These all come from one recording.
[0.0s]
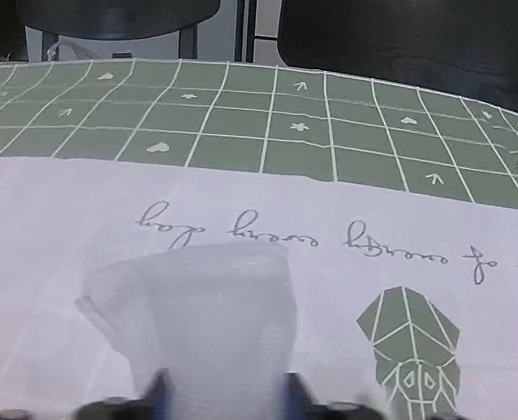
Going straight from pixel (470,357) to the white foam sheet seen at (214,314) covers 11.2 cm.
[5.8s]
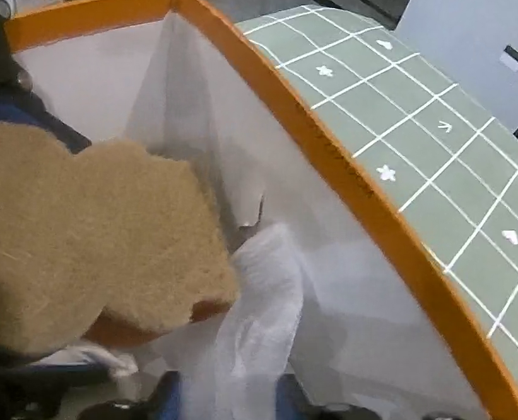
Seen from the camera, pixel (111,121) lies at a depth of 21.4 cm.
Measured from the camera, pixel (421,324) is 13.4 cm away.
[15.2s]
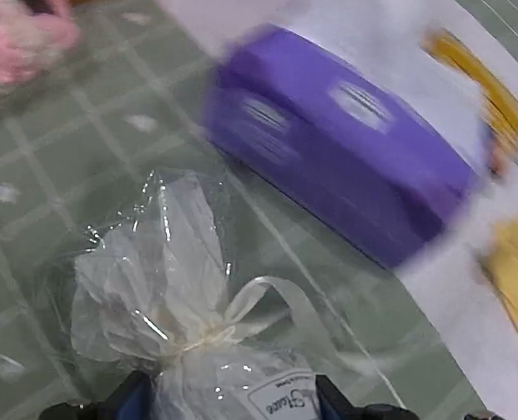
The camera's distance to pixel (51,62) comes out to 23.2 cm.
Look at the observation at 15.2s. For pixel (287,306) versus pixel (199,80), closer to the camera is pixel (287,306).
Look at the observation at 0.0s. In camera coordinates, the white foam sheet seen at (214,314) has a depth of 19.0 cm.
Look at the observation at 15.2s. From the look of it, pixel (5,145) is 27.2 cm from the camera.
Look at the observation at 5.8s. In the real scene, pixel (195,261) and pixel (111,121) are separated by 9.8 cm, point to point.
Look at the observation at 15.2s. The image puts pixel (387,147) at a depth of 22.8 cm.
